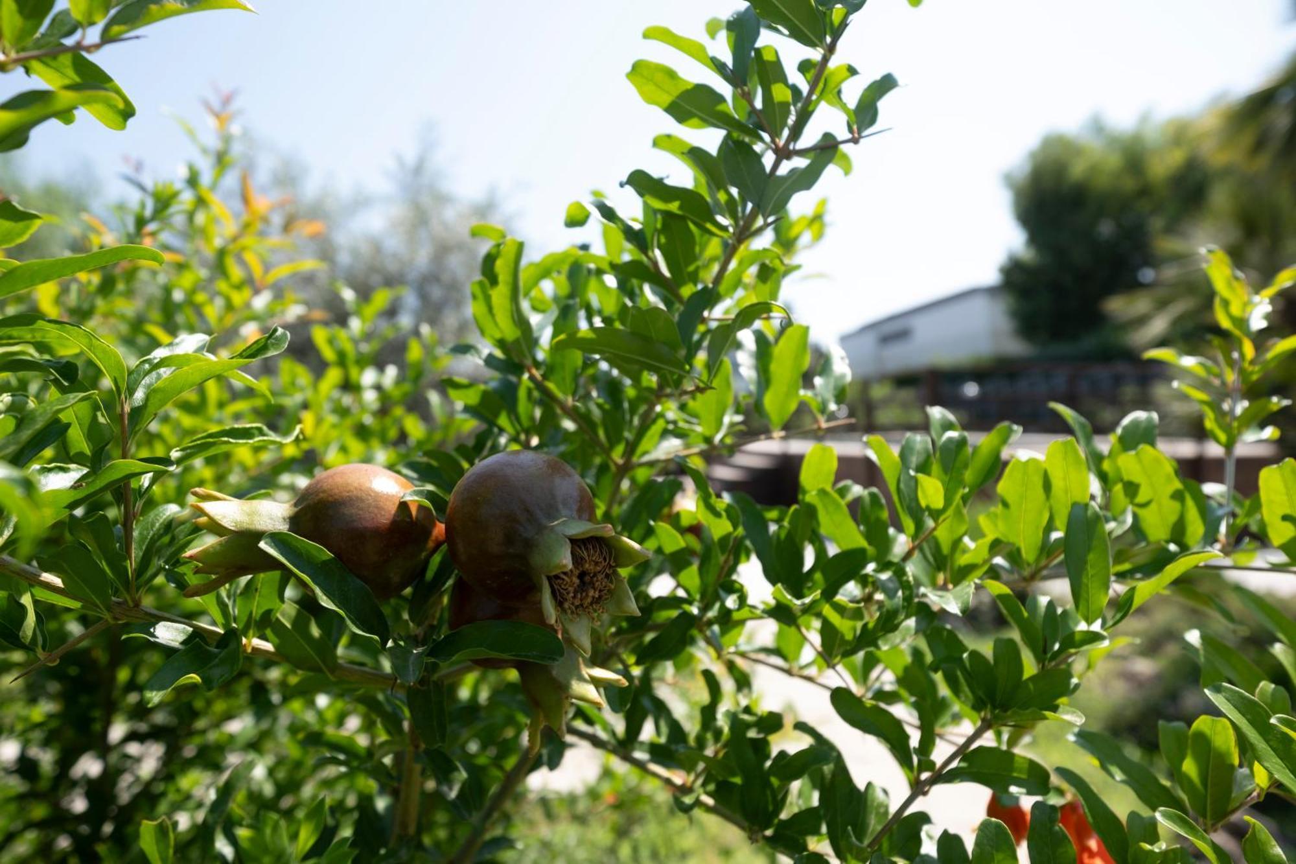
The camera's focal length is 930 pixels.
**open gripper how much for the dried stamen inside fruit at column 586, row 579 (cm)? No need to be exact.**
I'd put it at 2 centimetres.

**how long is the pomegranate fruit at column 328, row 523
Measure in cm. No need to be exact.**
Around 9 centimetres long.

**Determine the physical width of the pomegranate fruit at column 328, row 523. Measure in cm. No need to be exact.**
5 centimetres

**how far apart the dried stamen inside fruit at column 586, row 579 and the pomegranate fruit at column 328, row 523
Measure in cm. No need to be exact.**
I'd say 9 centimetres.

